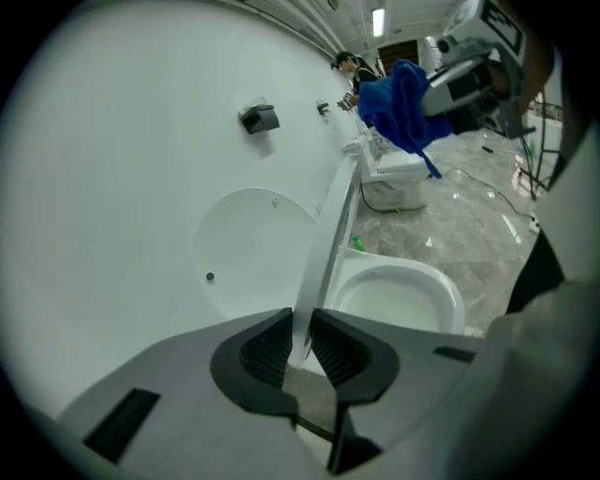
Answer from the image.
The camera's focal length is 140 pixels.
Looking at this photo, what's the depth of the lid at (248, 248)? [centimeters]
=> 31.7 cm
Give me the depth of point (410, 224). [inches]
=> 37.9 in
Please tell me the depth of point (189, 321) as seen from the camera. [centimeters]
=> 40.2 cm
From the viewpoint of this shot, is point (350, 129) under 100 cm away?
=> no
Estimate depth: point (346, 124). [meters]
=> 1.837 m
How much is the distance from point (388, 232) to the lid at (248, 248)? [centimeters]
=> 108.9 cm
